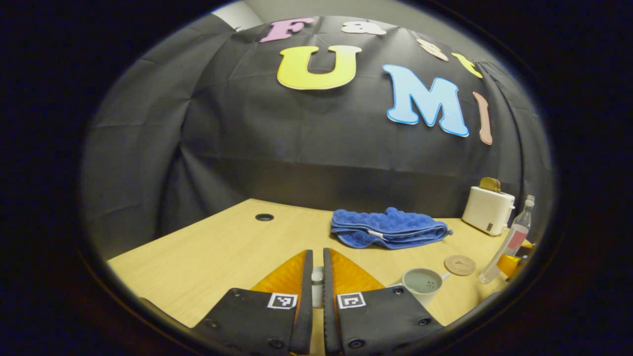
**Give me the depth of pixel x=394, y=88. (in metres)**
about 0.461 m

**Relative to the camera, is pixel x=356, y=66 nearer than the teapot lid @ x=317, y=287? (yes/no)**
no

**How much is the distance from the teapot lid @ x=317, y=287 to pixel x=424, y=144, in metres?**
about 0.607 m

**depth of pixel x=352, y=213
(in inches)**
about 17.8 in

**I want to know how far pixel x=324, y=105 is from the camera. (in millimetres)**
about 515 mm

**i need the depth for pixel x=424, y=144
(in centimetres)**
about 47.4 cm

